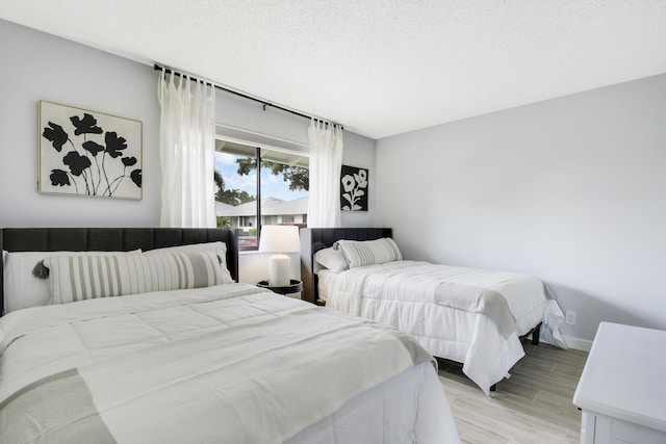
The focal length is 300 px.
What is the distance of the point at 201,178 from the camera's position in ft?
8.80

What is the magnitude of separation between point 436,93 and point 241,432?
306 cm

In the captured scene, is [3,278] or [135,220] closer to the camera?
[3,278]

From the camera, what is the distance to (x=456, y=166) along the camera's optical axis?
12.4 feet

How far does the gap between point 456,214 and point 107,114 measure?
3.61 metres

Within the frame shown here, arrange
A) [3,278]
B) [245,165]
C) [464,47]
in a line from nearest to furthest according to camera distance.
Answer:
[3,278]
[464,47]
[245,165]

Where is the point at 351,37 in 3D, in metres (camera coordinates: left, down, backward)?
(-0.12, -1.24, -2.04)

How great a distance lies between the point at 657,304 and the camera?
2551 millimetres

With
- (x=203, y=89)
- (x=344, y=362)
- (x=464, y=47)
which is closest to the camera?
(x=344, y=362)

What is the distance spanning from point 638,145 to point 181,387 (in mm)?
3762

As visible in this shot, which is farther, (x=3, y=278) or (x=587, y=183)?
(x=587, y=183)

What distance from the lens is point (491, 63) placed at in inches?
93.4

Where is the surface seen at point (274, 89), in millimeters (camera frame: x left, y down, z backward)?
(557, -1253, -2875)

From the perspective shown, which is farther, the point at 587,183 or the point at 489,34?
the point at 587,183

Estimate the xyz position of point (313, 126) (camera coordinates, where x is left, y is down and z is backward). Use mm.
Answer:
(234, -1162, -3680)

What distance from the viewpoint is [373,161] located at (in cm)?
462

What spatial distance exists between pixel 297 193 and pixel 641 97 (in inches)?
135

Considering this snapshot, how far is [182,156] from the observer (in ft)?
8.48

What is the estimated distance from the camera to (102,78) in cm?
227

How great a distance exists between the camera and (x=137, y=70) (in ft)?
7.95

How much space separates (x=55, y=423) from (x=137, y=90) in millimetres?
2486

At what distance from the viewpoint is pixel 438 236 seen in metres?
3.93

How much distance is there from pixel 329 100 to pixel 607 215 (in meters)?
2.84
